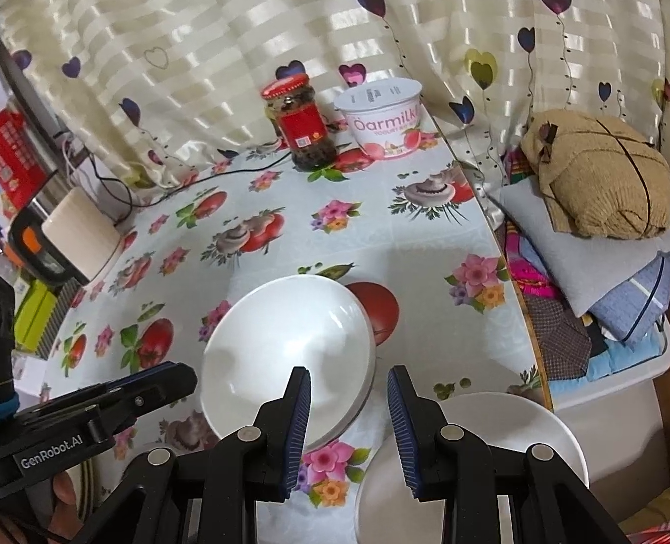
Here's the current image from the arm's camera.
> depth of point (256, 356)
Point (256, 356) sits about 7.5in away.
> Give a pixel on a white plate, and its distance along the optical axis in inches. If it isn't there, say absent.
(485, 429), 4.6in
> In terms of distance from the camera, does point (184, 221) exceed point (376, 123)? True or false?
true
